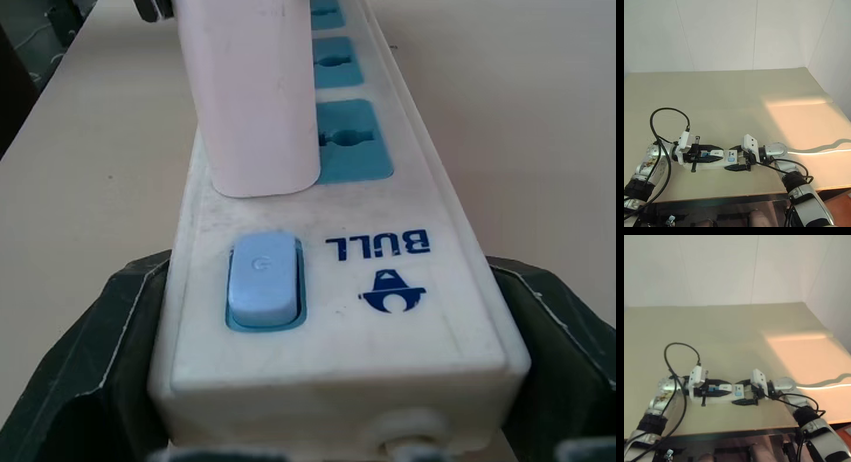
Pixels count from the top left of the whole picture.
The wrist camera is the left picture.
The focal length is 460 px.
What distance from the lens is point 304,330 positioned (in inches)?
2.74

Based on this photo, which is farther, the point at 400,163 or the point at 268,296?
the point at 400,163

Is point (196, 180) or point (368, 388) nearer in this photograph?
point (368, 388)

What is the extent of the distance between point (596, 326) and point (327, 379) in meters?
0.04

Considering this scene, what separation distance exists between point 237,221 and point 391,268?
30mm

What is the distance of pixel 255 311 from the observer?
68 millimetres

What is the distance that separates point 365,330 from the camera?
6.9cm

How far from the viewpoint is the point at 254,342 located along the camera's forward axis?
0.07 m

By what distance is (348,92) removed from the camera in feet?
0.39

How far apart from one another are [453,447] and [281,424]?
2.9 centimetres

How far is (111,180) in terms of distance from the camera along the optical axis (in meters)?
0.16

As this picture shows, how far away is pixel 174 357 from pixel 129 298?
0.040 feet

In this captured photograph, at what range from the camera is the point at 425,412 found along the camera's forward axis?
0.228ft

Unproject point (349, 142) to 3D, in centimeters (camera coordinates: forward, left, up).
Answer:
(10.8, -0.9, 2.1)

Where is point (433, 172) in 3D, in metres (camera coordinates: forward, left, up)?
(0.094, -0.025, 0.012)

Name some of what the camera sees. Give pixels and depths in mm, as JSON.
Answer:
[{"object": "power strip", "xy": [324, 256], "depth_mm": 79}]

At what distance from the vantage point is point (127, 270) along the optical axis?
0.264 ft
